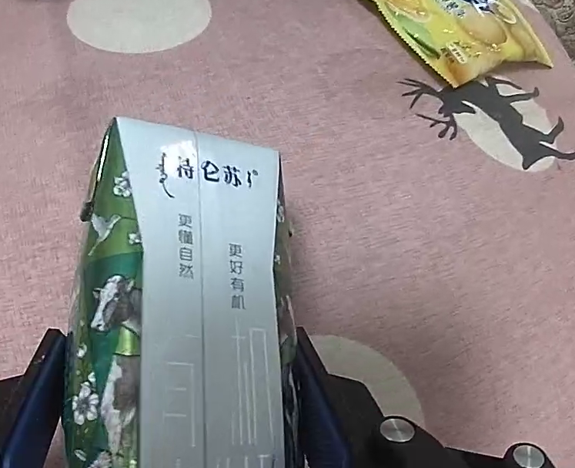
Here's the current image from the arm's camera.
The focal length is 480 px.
What's farther from the viewpoint: the milk carton at (198, 376) or point (65, 213)?
Point (65, 213), it's more distant.
i need the depth for point (452, 467)
Point (452, 467) sits about 80 mm away.
Which has the larger depth value, point (290, 368) or point (509, 79)?
Point (509, 79), I'd say.
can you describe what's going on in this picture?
a carton with chinese writing, a pale front panel and green sides showing cows and flowers is in the foreground, with dark gripper fingers on either side of it. behind it is a pinkish cloth with pale round spots and a dark deer print. part of a shiny yellow packet shows near the top right.
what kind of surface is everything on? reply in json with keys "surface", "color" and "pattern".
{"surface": "cloth", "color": "dusty pink", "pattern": "pale round spots and a dark deer silhouette"}
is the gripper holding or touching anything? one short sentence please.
it looks like it has a carton between its fingers.
